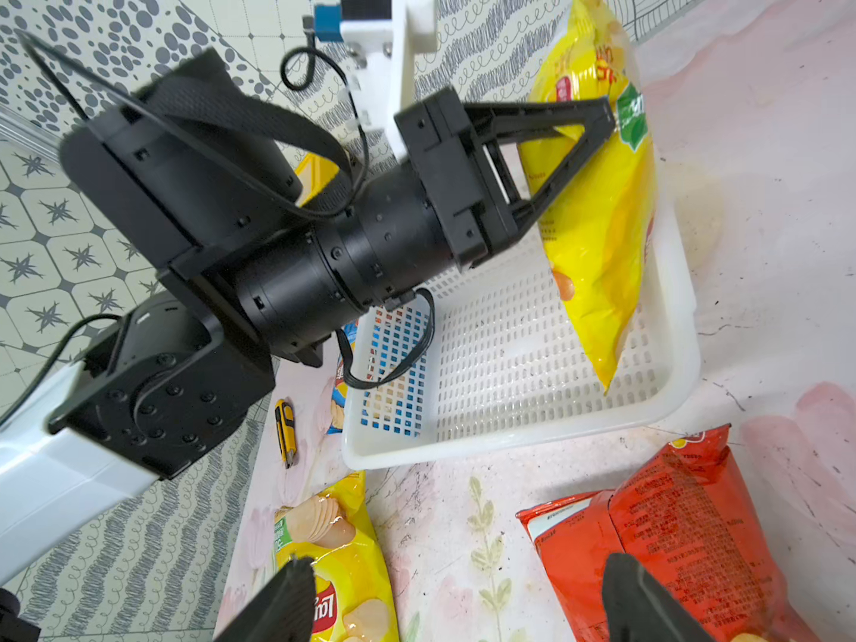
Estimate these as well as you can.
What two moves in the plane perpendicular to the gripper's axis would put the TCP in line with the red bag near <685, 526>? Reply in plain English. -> The gripper should go 13.3 cm to the right and 10.2 cm down.
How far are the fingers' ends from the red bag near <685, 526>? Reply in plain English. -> Roughly 19.6 cm.
